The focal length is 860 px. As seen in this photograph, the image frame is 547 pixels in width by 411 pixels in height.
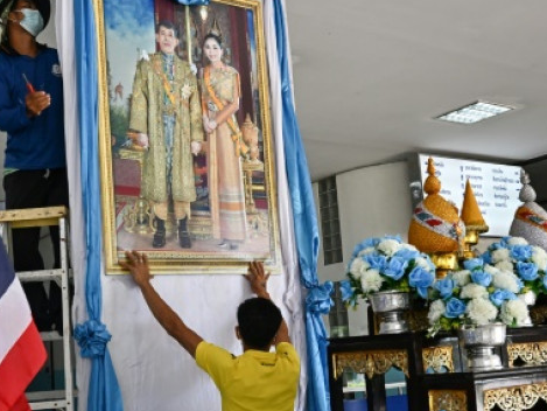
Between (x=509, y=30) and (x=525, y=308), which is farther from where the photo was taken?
(x=509, y=30)

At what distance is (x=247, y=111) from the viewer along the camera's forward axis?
13.6ft

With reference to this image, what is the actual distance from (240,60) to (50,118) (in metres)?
0.95

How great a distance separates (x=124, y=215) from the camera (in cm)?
363

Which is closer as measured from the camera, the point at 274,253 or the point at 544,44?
the point at 274,253

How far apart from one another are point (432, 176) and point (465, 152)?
21.9ft

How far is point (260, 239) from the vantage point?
13.2 ft

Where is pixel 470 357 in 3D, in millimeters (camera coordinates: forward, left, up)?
(3396, -770, -596)

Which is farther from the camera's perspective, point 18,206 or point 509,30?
point 509,30

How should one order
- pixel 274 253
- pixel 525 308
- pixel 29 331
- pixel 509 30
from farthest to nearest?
pixel 509 30 → pixel 274 253 → pixel 525 308 → pixel 29 331

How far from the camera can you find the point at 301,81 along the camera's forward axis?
24.3ft

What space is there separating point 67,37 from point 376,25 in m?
3.11

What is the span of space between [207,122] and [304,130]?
5.09m

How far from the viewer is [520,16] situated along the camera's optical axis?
629cm

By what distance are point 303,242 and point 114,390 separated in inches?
48.3

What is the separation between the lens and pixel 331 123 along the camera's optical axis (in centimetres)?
881

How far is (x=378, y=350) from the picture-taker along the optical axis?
11.4ft

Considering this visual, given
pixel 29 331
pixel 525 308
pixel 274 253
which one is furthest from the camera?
pixel 274 253

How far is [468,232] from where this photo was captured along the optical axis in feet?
14.1

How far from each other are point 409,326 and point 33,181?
5.99 ft

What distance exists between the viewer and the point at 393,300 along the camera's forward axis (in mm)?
3565

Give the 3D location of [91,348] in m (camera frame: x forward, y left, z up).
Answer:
(3.32, 0.71, -0.56)

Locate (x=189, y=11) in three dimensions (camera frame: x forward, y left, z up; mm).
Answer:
(4063, 399, 920)
